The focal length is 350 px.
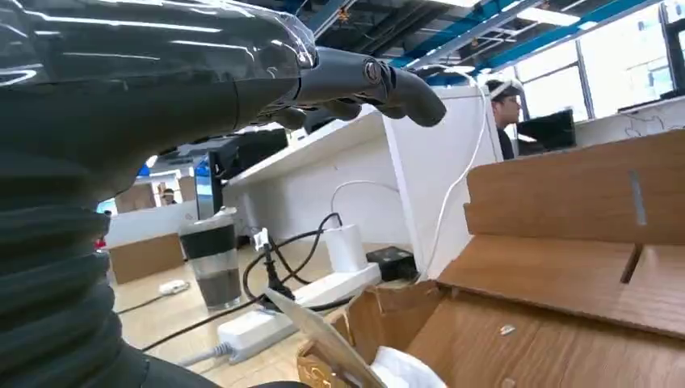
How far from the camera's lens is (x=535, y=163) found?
7.69 inches

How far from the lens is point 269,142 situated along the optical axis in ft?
3.032

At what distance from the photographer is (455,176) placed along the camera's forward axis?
47.5 cm

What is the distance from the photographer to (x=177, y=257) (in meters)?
1.132

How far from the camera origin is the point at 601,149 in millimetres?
169

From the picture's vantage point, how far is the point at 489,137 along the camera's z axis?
0.510 meters
